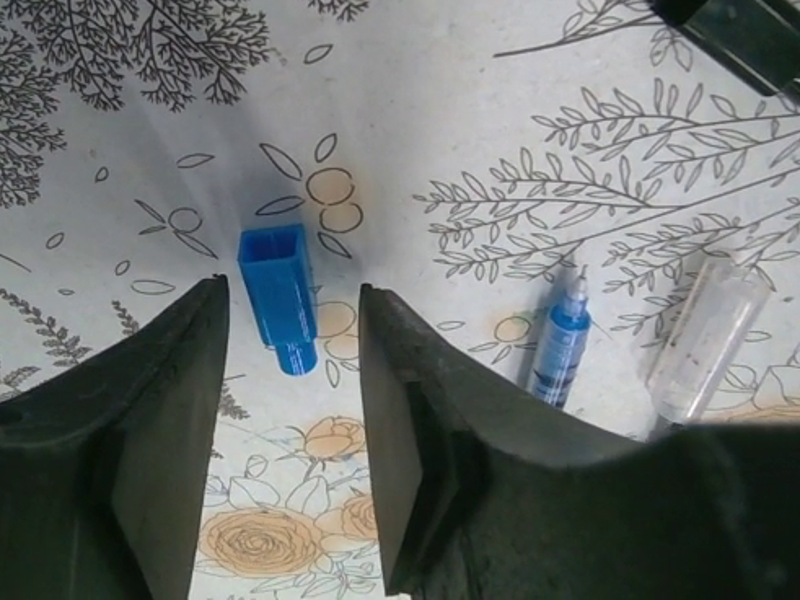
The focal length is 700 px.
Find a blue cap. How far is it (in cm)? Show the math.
Position in the image: (276, 273)
Edges: (252, 306), (311, 296)
Size in pixels = sqrt((311 - 252)^2 + (306 - 296)^2) = 60 px
Actual size: about 1.3 cm
Distance from the camera = focal length * actual size / size in pixels = 700 * 1.3 / 60 = 15.2 cm
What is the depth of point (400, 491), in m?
0.09
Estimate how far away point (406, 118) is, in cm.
13.3
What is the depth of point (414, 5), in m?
0.12
